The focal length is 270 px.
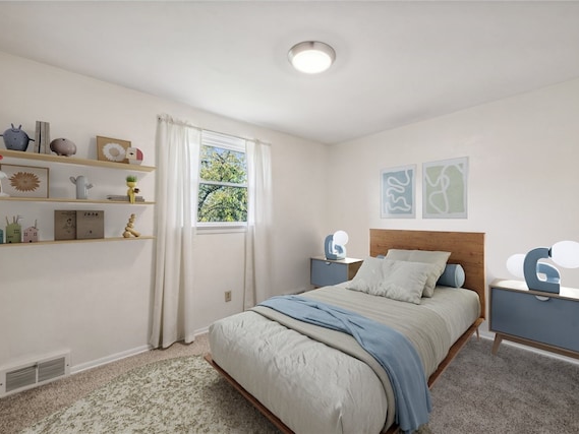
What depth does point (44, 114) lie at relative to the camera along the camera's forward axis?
7.51 ft

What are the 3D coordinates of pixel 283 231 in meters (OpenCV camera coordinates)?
(-0.08, 0.20, 3.91)

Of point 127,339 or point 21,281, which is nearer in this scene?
point 21,281

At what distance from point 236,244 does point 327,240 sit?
1.25 metres

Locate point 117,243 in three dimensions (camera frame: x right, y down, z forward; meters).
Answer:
(-1.58, 0.25, 2.62)

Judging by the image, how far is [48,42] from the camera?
2.01 metres

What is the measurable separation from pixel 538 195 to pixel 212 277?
11.3 ft

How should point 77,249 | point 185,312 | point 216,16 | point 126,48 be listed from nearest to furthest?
1. point 216,16
2. point 126,48
3. point 77,249
4. point 185,312

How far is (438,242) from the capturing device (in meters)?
3.04

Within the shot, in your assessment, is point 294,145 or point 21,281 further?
point 294,145

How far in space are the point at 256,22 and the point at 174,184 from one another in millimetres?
1741

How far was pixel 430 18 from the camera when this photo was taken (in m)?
1.62

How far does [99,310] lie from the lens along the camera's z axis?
8.26 ft

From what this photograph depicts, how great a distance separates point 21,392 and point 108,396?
68cm

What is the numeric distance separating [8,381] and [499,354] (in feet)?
13.2

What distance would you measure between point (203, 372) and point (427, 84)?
10.5ft

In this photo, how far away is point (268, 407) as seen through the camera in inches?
61.8

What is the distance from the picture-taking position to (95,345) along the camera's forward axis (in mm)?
2498

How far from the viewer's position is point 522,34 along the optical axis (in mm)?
1716

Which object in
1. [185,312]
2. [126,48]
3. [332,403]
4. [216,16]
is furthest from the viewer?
[185,312]

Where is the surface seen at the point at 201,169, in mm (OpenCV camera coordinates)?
(-1018, -561, 3278)

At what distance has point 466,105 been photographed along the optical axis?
111 inches

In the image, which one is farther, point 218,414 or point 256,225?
point 256,225
